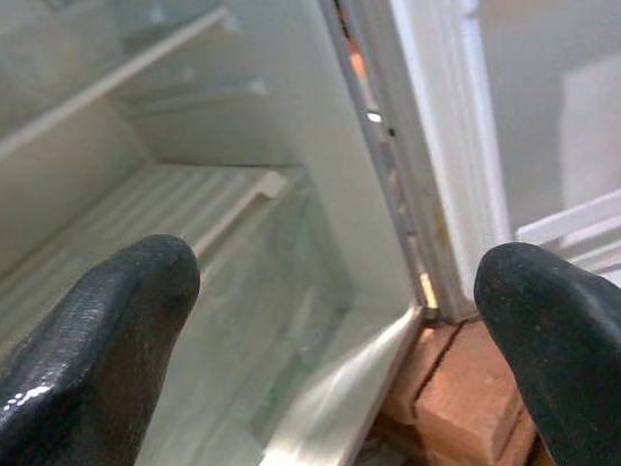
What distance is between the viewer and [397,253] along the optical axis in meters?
0.54

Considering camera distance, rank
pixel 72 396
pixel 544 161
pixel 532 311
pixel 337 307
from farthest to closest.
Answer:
pixel 337 307
pixel 544 161
pixel 532 311
pixel 72 396

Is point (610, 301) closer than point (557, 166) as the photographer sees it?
Yes

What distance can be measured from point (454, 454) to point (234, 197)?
420mm

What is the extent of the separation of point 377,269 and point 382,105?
0.772ft

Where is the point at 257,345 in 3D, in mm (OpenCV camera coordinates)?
(-56, 118, 478)

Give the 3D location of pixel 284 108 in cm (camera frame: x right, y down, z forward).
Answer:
(-2.7, -12.6, 46.1)

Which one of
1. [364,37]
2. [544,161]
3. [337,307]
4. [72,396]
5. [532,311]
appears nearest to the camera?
[72,396]

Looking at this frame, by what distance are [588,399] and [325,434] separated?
493 mm

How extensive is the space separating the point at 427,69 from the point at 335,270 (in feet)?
0.93

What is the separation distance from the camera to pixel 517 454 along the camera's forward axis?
0.51 m

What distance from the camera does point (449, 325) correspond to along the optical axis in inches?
23.56

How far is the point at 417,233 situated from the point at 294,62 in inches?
8.77

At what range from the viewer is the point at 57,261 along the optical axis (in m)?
0.50

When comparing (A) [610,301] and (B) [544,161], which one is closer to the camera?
(A) [610,301]

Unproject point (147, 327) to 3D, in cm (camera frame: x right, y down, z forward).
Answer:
(-2.7, 1.6, 7.5)

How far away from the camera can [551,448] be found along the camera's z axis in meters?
0.08

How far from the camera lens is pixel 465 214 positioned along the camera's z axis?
0.44 m

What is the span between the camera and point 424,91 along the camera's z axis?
0.38 metres

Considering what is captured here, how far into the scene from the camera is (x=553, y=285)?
75 mm

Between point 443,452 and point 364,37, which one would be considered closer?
point 364,37

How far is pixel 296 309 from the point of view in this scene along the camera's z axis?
524 mm
